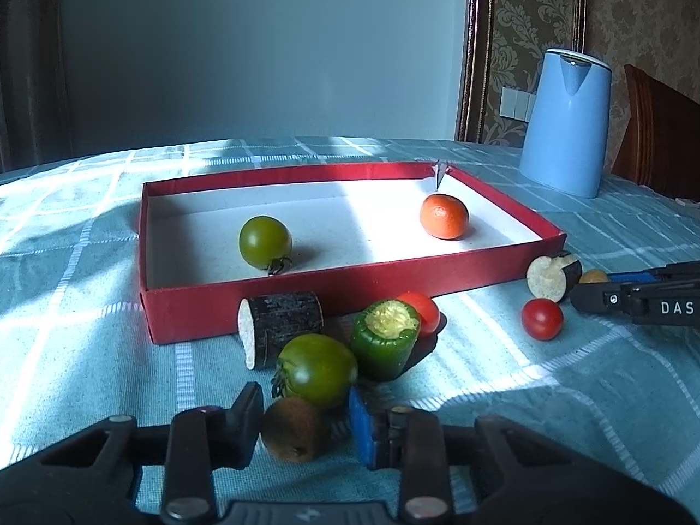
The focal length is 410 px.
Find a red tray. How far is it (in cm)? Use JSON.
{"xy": [356, 286], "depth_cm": 22.4}
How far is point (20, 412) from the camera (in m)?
0.152
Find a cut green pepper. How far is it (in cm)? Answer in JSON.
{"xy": [383, 341], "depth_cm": 18.2}
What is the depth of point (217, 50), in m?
1.002
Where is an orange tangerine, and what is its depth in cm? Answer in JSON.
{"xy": [443, 215], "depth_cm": 31.9}
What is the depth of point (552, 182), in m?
0.545
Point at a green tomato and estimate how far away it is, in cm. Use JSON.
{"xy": [265, 242], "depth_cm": 25.6}
